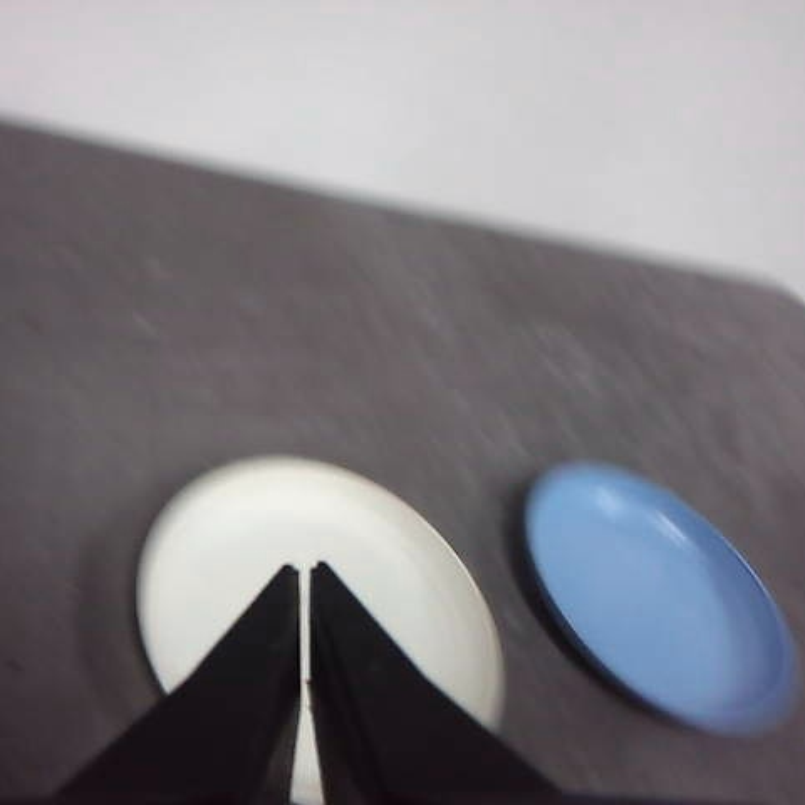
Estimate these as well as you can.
- What's the distance between the gripper's fingertips and the white plate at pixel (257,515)?
- 12.9 in
